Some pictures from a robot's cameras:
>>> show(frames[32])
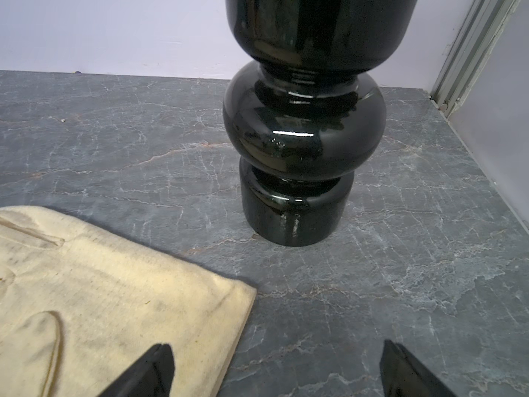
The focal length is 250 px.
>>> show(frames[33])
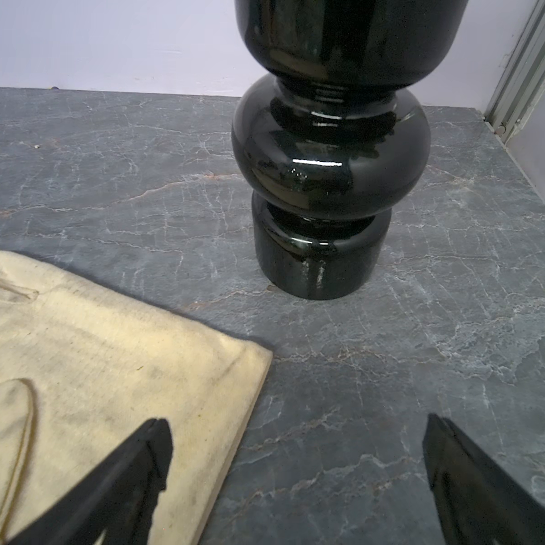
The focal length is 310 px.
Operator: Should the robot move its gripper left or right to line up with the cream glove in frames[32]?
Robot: Left.
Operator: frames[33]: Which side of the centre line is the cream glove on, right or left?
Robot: Left.
